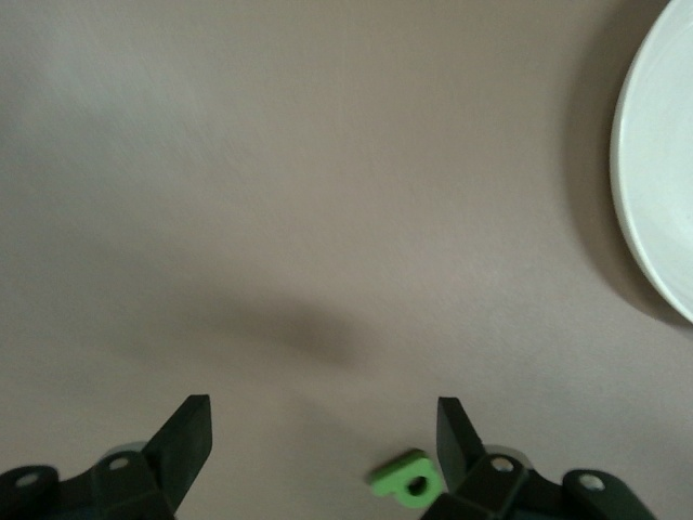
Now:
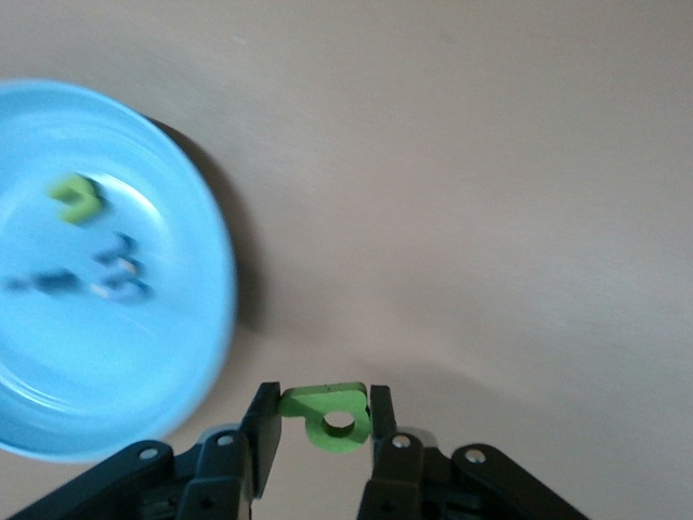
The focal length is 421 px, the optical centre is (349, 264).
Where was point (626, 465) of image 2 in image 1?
[411, 214]
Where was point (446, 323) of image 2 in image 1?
[201, 24]
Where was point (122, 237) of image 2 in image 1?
out of view
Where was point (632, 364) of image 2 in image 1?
[417, 91]
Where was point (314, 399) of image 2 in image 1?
moved
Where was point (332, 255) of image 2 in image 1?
out of view
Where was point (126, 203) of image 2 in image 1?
out of view
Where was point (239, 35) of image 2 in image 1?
out of view
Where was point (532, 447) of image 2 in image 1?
[304, 190]
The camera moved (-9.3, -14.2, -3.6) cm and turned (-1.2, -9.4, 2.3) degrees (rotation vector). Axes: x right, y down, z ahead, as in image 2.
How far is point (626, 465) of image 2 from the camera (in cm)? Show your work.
Match in image 1: (411, 214)
Lens distortion: small
With the camera's turn undone = (411, 214) rotated by (1.2, 9.4, -2.3) degrees = (482, 199)
Shift in y = 199 - 465 = -266 px
Pixels from centre = 199 - 264 = -65 px
Depth = (focal length * move down - pixels from centre * move ahead) / shift = (421 * (-14.2) - (-65) * (-3.6)) / (-266) = (-5978.2 - 234) / (-266) = -6212.2 / (-266) = 23.4 cm
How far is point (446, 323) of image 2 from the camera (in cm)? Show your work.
Match in image 1: (201, 24)
Lens distortion: small
With the camera's turn undone = (201, 24) rotated by (1.2, 9.4, -2.3) degrees = (265, 28)
Shift in y = 28 - 323 = -295 px
Pixels from centre = 28 - 264 = -236 px
Depth = (focal length * move down - pixels from centre * move ahead) / shift = (421 * (-14.2) - (-236) * (-3.6)) / (-295) = (-5978.2 - 849.6) / (-295) = -6827.8 / (-295) = 23.1 cm
